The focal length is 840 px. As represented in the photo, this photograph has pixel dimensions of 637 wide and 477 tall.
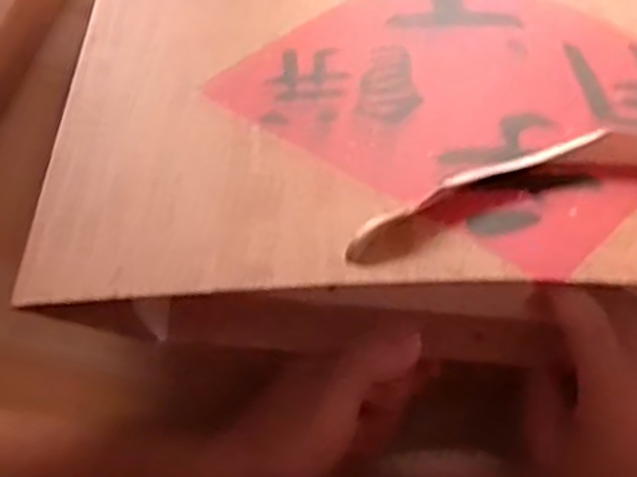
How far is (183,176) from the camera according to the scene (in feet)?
1.465

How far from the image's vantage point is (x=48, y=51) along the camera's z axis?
612 mm

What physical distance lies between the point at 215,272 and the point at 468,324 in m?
0.132

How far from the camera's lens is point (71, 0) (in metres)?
0.625

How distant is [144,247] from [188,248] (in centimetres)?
2.3

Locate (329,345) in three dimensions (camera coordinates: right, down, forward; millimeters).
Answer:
(4, 51, 417)

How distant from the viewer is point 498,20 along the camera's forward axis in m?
0.553

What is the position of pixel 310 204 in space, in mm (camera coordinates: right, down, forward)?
(-5, -18, 421)

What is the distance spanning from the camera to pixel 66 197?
43.4cm

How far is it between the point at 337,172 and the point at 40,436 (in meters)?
0.206

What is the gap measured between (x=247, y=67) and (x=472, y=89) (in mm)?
136

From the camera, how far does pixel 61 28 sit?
0.621m

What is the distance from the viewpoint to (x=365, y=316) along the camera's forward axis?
0.419 meters

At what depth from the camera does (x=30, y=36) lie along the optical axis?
0.587 meters

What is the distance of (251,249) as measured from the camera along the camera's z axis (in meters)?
0.400

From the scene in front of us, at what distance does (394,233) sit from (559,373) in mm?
112

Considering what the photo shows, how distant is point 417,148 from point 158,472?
0.221 metres

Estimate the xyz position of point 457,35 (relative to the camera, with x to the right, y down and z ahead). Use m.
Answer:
(0.088, -0.131, 0.536)
